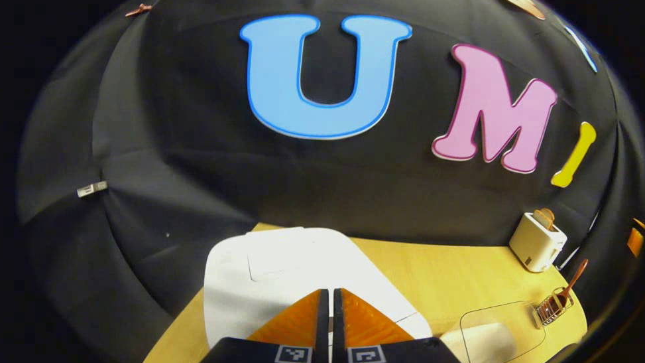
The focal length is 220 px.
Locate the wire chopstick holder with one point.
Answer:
[552,308]

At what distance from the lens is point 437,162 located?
42.6 centimetres

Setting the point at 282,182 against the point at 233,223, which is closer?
the point at 282,182

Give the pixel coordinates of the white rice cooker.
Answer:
(286, 269)

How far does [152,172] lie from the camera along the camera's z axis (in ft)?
1.605

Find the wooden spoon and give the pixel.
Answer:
(575, 279)

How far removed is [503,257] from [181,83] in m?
1.161

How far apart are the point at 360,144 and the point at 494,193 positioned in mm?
407

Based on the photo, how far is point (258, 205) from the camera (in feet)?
1.906

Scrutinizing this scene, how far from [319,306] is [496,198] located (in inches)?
23.40

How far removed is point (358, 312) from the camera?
0.101 metres

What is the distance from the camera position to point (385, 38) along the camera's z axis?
0.302 meters

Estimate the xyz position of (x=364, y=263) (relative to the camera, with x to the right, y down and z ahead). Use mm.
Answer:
(58, 128, 269)

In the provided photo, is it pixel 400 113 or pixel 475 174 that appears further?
pixel 475 174

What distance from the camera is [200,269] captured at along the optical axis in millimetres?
573

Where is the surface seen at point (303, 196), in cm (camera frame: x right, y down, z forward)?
(-4.8, 4.4, 53.8)

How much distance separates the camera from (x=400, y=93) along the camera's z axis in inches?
14.15

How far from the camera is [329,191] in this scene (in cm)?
51.7

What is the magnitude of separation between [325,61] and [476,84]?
309 millimetres

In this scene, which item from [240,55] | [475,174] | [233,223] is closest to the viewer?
[240,55]
